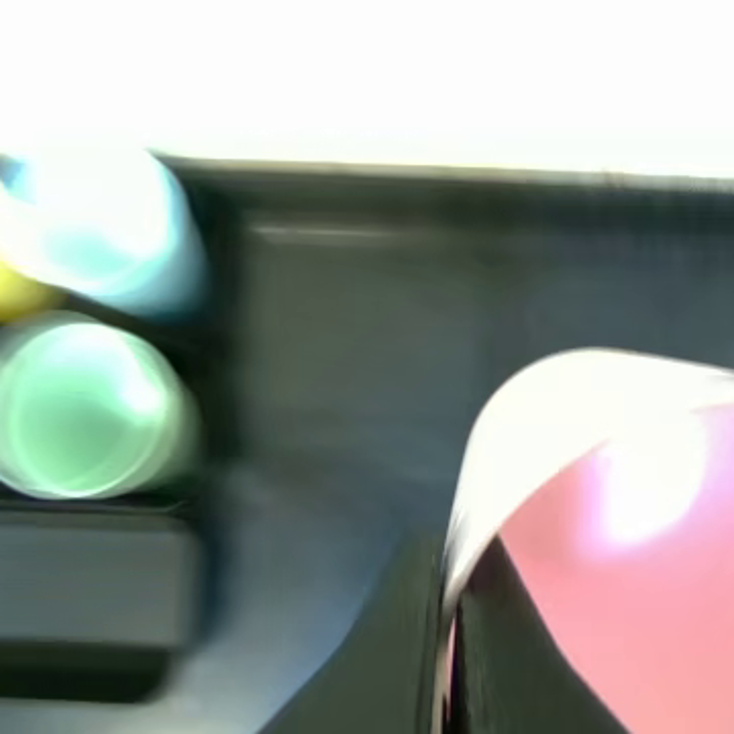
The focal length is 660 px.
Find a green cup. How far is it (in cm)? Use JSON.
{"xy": [86, 431], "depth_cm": 29.8}
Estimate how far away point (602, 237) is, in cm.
38.3
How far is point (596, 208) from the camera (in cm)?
36.2
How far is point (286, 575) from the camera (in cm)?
34.2
